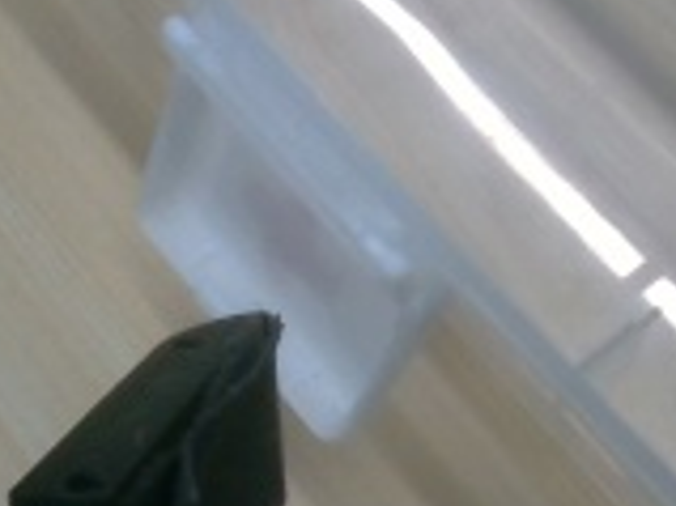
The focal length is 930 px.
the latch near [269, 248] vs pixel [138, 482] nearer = Pixel [138, 482].
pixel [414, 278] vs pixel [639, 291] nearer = Pixel [414, 278].
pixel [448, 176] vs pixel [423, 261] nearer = Pixel [423, 261].
